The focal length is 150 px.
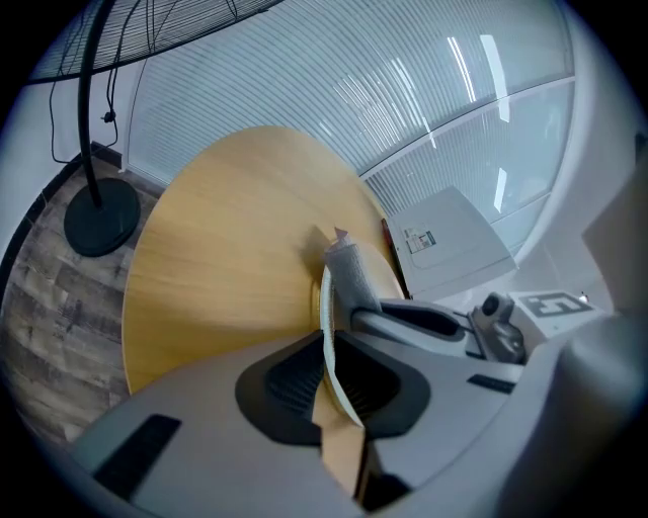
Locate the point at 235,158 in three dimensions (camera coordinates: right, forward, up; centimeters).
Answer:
(-8.2, 11.2, 9.1)

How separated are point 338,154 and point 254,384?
2.467 feet

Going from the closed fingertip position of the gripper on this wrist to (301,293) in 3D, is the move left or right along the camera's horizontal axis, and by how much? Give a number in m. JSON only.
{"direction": "left", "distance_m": 0.027}

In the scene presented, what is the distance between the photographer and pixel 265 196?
0.417 ft

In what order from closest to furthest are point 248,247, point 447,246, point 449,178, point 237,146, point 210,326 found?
point 210,326
point 248,247
point 237,146
point 447,246
point 449,178

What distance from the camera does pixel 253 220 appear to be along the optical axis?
108mm

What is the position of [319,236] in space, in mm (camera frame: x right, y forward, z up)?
(-7, 172, 25)

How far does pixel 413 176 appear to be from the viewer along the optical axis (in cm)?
67.6

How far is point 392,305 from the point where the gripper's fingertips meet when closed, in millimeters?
54

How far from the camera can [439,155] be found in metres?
0.561

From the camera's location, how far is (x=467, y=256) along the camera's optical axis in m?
0.256

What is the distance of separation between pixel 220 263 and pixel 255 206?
5.8 cm

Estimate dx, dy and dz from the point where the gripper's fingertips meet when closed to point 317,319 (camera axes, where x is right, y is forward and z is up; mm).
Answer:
(-15, 19, 0)

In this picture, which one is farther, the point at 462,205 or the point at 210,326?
the point at 462,205

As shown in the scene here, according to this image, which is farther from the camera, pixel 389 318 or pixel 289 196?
pixel 289 196

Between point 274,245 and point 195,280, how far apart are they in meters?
0.063

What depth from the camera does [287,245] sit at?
127 mm

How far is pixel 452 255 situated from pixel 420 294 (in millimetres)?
114

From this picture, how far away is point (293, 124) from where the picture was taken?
1.556 feet

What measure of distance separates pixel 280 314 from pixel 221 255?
0.054m

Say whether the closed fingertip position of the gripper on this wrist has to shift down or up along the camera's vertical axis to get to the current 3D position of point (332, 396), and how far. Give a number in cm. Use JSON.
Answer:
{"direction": "down", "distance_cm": 6.6}

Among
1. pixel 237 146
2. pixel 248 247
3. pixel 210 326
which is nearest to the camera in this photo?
pixel 210 326

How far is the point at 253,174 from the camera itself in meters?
0.124

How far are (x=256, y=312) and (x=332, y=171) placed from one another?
1.094 ft

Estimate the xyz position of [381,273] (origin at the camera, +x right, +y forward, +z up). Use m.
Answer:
(0.095, 0.252, -0.026)

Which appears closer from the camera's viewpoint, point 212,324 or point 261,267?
point 212,324

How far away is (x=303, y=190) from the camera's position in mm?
183
